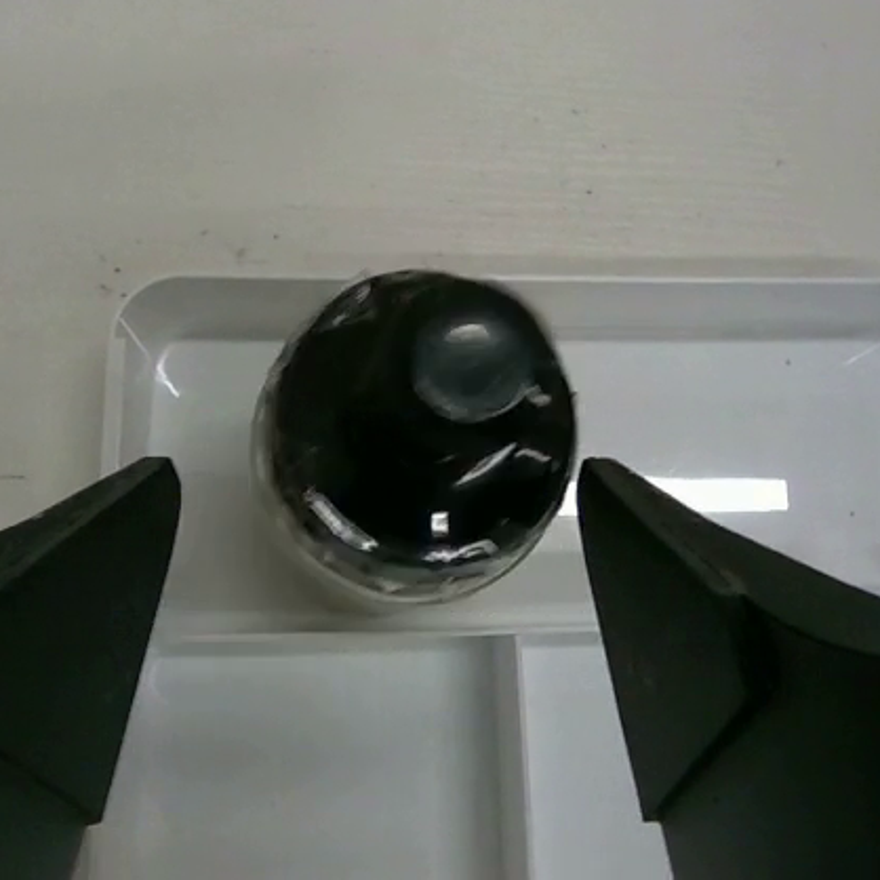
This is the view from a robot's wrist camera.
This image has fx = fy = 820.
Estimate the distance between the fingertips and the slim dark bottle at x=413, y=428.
approximately 26 mm
